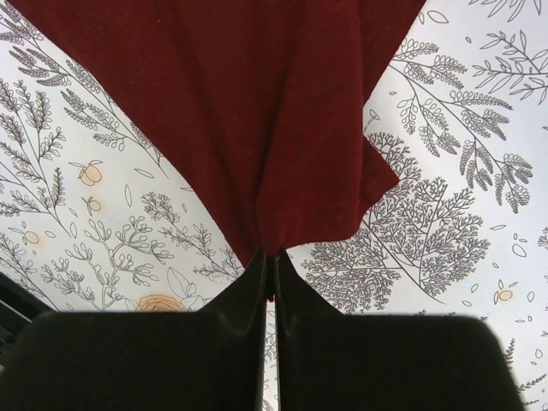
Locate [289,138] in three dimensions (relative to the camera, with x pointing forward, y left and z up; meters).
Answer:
(0.150, -0.007, 0.032)

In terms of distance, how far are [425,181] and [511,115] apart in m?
0.046

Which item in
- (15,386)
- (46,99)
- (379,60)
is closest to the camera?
(15,386)

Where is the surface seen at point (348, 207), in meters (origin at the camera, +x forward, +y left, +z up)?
(0.165, -0.036, 0.001)

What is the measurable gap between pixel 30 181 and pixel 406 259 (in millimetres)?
219

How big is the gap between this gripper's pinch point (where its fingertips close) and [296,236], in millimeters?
28

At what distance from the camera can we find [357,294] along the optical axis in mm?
207

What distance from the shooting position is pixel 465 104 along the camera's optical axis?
0.489 ft

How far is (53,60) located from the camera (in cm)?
15.6

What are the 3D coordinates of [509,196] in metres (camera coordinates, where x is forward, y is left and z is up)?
(0.167, -0.119, 0.006)

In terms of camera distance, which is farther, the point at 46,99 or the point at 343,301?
the point at 343,301

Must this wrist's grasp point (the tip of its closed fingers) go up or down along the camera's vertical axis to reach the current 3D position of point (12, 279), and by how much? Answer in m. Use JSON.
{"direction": "down", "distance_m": 0.029}

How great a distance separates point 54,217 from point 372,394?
221 mm

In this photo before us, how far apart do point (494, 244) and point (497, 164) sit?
0.047 meters

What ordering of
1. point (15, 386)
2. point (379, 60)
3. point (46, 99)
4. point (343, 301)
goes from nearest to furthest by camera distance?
point (15, 386)
point (379, 60)
point (46, 99)
point (343, 301)

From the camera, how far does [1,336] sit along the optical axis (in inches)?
10.02

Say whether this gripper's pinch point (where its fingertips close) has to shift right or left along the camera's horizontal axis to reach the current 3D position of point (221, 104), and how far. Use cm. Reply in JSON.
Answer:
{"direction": "left", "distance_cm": 2.2}

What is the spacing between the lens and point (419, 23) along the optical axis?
0.136m

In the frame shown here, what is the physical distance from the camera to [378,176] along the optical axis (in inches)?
6.50

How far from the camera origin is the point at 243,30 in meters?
0.137

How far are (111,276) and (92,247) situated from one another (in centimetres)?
2.4

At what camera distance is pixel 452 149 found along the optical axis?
15.9cm

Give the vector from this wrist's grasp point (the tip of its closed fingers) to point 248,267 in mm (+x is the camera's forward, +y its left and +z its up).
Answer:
(-33, 7, -1)

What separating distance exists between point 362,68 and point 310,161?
1.77 inches

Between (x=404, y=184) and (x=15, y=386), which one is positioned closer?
(x=15, y=386)

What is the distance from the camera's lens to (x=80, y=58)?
15.2 cm

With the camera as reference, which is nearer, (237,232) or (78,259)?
(237,232)
